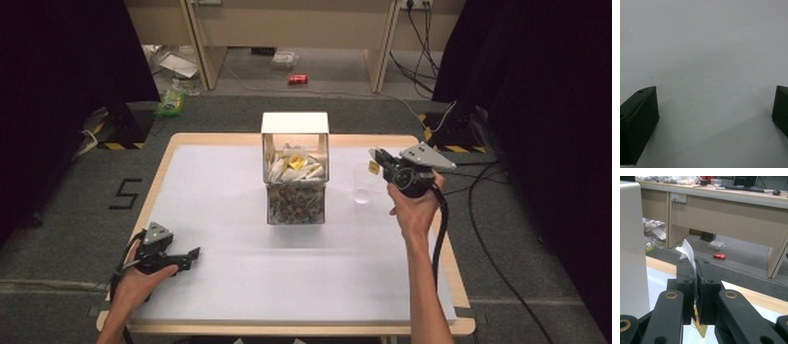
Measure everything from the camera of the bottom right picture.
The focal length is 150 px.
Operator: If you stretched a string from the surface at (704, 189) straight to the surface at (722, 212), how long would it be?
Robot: 26 centimeters
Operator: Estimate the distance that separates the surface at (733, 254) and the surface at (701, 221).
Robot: 61 centimeters
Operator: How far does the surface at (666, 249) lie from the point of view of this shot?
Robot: 181 centimeters
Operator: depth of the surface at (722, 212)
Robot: 143 centimeters
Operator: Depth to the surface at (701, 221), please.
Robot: 154 centimeters
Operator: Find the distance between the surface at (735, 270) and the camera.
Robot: 164 centimeters
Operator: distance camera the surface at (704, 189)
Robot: 137 centimeters
